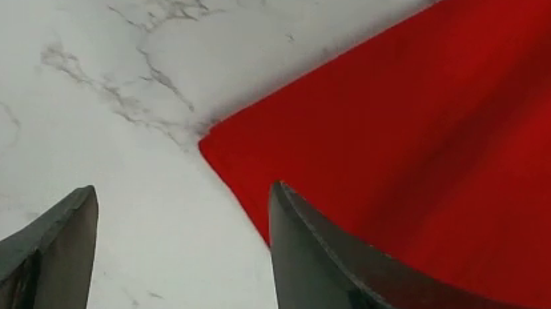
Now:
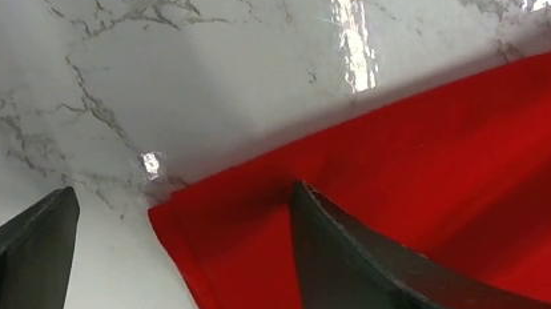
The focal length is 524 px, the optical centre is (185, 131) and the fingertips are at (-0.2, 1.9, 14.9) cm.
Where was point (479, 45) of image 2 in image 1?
out of view
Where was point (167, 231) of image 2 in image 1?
[213, 159]
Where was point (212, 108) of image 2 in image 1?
[227, 67]
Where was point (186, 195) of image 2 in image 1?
[218, 130]
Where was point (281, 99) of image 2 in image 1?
[272, 55]
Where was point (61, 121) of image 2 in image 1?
[141, 87]
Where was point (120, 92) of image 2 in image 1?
[171, 64]
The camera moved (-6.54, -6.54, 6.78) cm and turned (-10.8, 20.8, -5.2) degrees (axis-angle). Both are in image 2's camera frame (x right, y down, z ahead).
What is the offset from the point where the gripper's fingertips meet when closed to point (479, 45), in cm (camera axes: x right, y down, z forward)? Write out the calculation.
Match in image 1: out of view, so can't triangulate
Depth ≈ 14.8 cm
Right of the camera = (x - centre x) × depth / focal length = (479 - 185) × 14.8 / 524 = 8.3 cm
Down from the camera = (y - centre y) × depth / focal length = (45 - 131) × 14.8 / 524 = -2.4 cm
Offset = (right, down, depth) - fingertips = (8.3, -2.4, 14.8) - (-0.2, 1.9, 14.9) = (8.5, -4.3, -0.1) cm
Is that point where the fingertips would close? no
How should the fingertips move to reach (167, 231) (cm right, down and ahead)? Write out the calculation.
Match in image 1: (213, 159)
Lens distortion: small
Without the rotation = (213, 159) rotated by (10.8, -20.8, 5.2) degrees = (18, 51)
Disparity in y = 51 - 231 = -180 px
Pixels from centre = 51 - 131 = -80 px
Depth = (focal length × move down - pixels from centre × move ahead) / disparity = (524 × (-6.54) - (-80) × 6.78) / (-180) = (-3426.96 - (-542.4)) / (-180) = -2884.56 / (-180) = 16.0 cm
Right of the camera = (x - centre x) × depth / focal length = (167 - 185) × 16.0 / 524 = -0.5 cm
Down from the camera = (y - centre y) × depth / focal length = (231 - 131) × 16.0 / 524 = 3.1 cm
Offset = (right, down, depth) - fingertips = (-0.5, 3.1, 16.0) - (-0.2, 1.9, 14.9) = (-0.3, 1.2, 1.1) cm
Is that point where the fingertips would close? maybe
